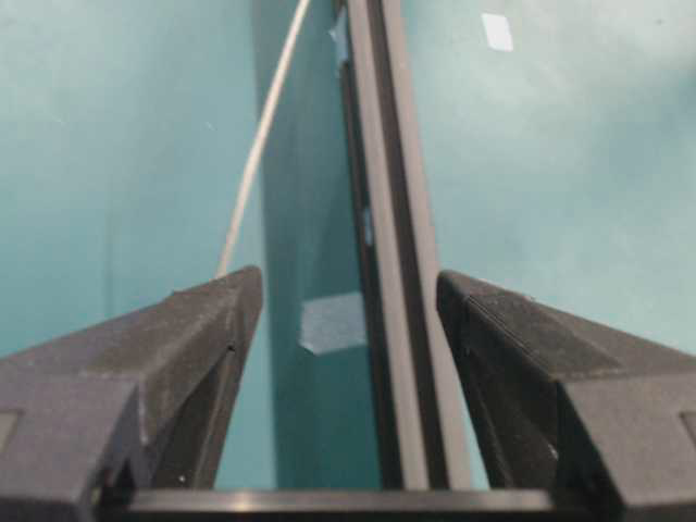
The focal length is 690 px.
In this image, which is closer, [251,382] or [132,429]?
[132,429]

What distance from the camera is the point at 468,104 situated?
282mm

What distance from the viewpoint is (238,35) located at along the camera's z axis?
267 mm

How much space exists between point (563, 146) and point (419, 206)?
10.3 cm

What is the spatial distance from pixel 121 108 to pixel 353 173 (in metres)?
0.086

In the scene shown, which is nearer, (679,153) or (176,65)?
(176,65)

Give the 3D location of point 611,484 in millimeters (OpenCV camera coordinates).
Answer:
(35, 29, 87)

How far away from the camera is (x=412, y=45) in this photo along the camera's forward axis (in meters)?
0.287

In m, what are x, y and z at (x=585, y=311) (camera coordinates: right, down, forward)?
(0.093, 0.021, 0.257)

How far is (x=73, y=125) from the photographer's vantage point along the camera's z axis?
236 mm

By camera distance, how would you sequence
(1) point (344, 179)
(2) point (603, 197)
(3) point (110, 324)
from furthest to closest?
1. (2) point (603, 197)
2. (1) point (344, 179)
3. (3) point (110, 324)

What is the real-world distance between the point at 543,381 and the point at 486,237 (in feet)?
0.524

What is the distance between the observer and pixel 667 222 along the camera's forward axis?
0.282m

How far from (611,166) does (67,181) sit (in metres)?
0.212

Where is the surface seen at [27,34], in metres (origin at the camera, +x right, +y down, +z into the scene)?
(-0.110, -0.079, 0.244)

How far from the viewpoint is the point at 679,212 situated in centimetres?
28.6

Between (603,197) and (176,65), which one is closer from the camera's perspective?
(176,65)

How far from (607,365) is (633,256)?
19.2 centimetres

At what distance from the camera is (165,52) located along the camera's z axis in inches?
10.06

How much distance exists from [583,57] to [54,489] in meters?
0.291

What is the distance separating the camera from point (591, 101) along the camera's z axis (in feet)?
0.980

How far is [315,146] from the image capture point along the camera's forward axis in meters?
0.256

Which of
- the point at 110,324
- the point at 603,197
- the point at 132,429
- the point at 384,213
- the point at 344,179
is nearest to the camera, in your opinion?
the point at 132,429
